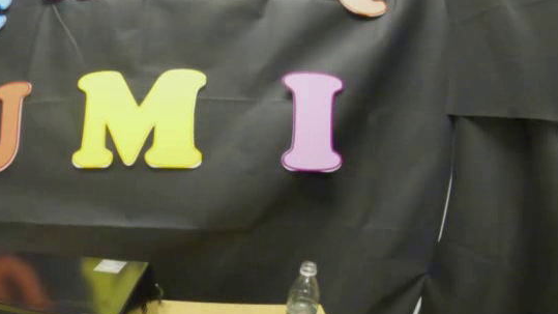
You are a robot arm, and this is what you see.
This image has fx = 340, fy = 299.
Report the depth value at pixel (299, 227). About 862mm from the camera.
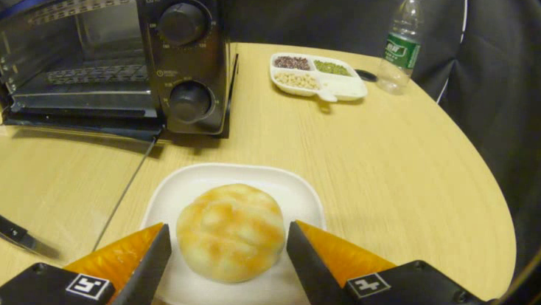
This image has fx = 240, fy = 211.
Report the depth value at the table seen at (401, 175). About 252mm from the camera.
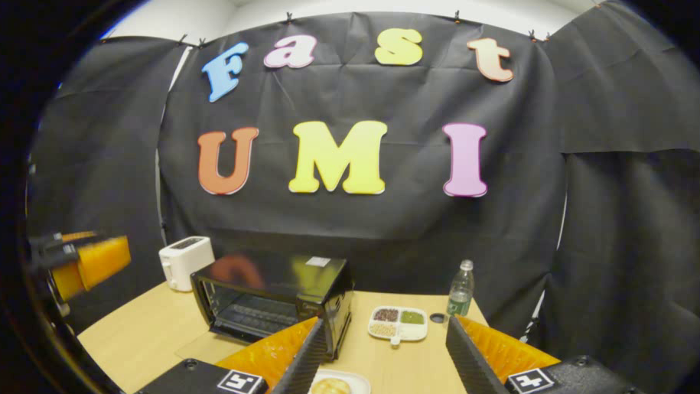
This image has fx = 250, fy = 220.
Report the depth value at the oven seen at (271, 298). About 438mm from the camera.
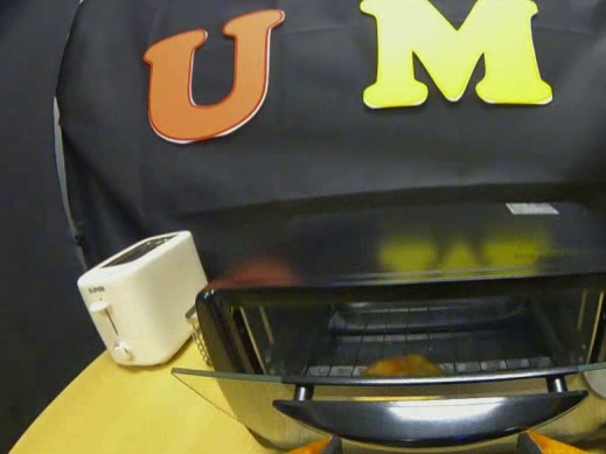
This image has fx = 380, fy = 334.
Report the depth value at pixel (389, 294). About 189mm from the camera.
